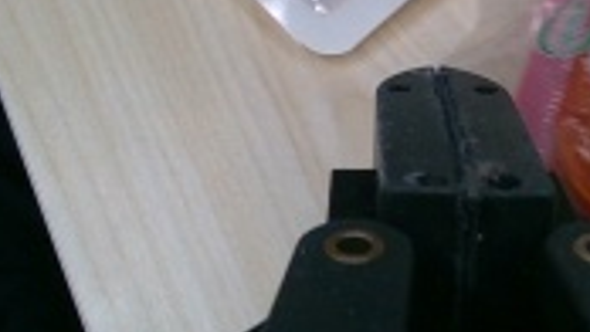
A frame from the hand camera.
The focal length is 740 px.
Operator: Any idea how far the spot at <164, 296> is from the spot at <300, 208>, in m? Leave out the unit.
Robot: 0.032
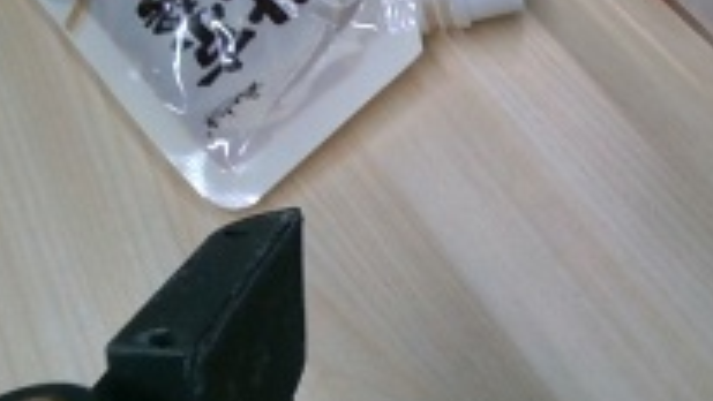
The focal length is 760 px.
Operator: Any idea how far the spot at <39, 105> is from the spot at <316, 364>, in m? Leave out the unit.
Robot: 0.114
